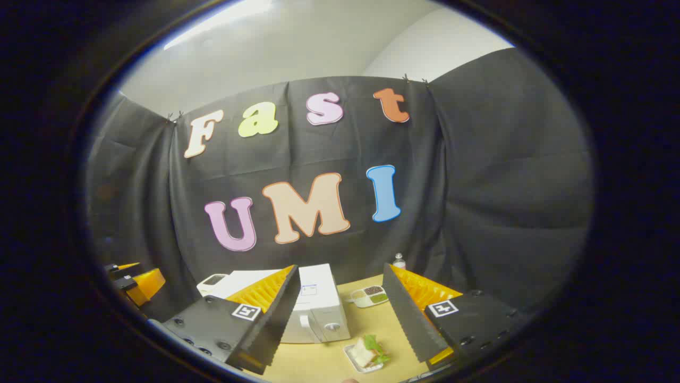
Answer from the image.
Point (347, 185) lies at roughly 79.6 cm from the camera.
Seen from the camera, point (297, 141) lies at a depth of 77.1 cm.
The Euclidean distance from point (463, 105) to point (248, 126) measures 118.2 cm.
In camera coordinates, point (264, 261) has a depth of 72.3 cm.
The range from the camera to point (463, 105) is 62.5 cm.
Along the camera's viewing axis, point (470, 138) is 63.1 cm out.
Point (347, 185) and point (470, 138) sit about 72.4 cm from each other.
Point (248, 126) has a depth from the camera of 71.4 cm.
